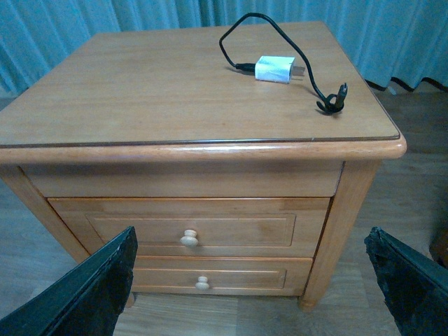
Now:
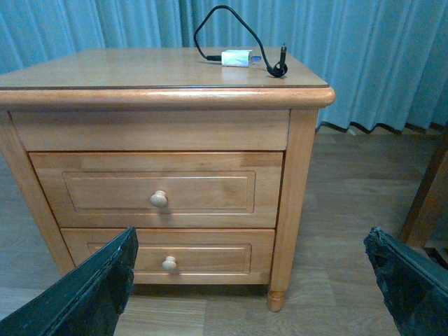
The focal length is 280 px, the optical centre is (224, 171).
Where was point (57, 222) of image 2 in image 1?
[87, 251]
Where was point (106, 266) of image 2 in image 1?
on the gripper
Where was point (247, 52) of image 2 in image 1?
[288, 64]
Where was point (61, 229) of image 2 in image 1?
hidden
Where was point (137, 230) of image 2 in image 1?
[168, 258]
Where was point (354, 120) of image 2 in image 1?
[395, 75]
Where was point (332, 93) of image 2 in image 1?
[401, 145]
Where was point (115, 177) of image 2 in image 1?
[142, 218]
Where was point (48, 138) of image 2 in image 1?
[65, 187]
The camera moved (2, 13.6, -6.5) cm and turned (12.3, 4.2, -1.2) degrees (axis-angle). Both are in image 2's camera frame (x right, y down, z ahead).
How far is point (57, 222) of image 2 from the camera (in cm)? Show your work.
Match in image 1: (87, 251)
Lens distortion: small
Without the rotation = (87, 251) rotated by (-12.3, -4.2, 1.2) degrees = (44, 323)
Disparity in y = 323 − 222 = 101 px
Pixels from centre = 323 − 171 = 152 px
Depth = (focal length × move down − pixels from centre × move ahead) / disparity = (280 × 13.6 − 152 × (-6.5)) / 101 = (3808 − (-988)) / 101 = 4796 / 101 = 47.5 cm
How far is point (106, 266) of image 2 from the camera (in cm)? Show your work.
Match in image 1: it moves with the camera, so can't triangulate
Depth ≈ 7.7 cm
